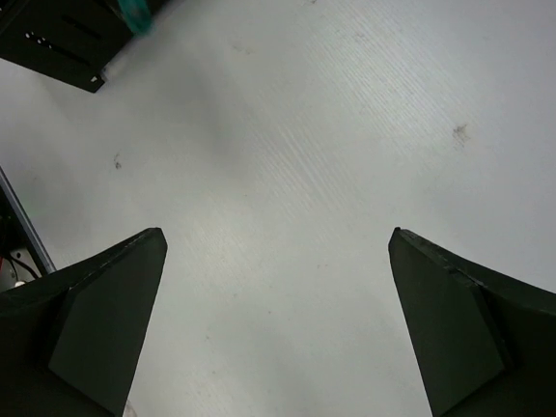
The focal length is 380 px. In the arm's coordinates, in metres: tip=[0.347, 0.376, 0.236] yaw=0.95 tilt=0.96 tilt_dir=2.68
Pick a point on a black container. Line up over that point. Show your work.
Black container: at (56, 21)
Spot straight below the gripper: (331, 224)
Gap right in the picture ≈ -0.231 m
Gap up in the picture ≈ 0.184 m
Picture right, in the arm's axes = (cos(yaw), sin(yaw)) = (cos(0.95), sin(0.95)) = (0.582, 0.813)
Picture up, in the arm's axes = (-sin(yaw), cos(yaw)) = (-0.813, 0.582)
Move = gap right × picture right + gap up × picture up = -0.231 × (0.582, 0.813) + 0.184 × (-0.813, 0.582) = (-0.284, -0.081) m
Target = tip + move = (0.347, 0.376) + (-0.284, -0.081) = (0.063, 0.295) m
Length of the move = √((-0.284)² + (-0.081)²) = 0.295 m
Lined up before the move (within 0.02 m)? 0.295 ≥ 0.02, so no
